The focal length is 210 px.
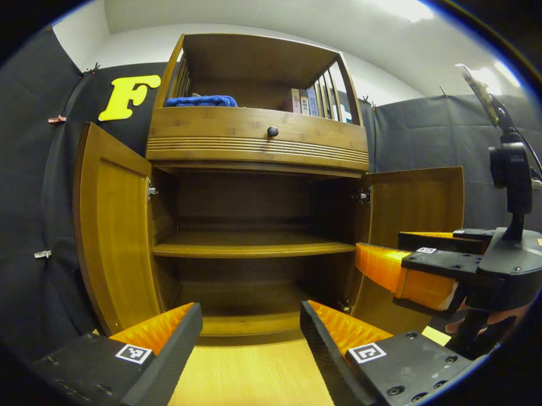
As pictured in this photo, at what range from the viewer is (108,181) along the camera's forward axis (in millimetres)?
188

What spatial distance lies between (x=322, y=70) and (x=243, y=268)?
40.27 inches

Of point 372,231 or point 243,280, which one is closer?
point 372,231

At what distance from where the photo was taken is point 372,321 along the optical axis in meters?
0.40

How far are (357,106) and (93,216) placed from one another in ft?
2.17

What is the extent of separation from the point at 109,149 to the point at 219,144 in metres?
0.27

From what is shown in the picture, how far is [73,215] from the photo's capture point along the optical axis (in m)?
0.12

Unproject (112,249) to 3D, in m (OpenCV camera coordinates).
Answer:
(-0.194, 0.064, 0.191)

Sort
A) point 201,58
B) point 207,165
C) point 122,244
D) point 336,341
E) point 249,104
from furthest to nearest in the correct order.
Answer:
point 249,104
point 201,58
point 207,165
point 122,244
point 336,341

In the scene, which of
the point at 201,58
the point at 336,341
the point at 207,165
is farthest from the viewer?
the point at 201,58

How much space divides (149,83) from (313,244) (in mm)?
1136

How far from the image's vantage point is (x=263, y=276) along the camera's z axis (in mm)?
815

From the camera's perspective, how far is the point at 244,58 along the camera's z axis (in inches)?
24.98

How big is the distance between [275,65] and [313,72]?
6.69 inches

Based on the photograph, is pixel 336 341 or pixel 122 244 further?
pixel 122 244

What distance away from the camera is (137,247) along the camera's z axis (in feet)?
0.98

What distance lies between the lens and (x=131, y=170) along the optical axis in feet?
0.88

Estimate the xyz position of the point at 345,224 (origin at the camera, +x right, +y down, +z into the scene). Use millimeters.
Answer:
(220, 70, 570)

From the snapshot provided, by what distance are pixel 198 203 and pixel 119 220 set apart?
0.53 metres

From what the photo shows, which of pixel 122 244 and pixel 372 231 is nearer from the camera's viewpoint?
pixel 122 244

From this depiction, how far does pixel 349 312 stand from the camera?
19.63 inches

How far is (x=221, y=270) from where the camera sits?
78.5 centimetres

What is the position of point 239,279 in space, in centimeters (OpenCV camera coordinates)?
(-12.5, 36.3, 79.6)
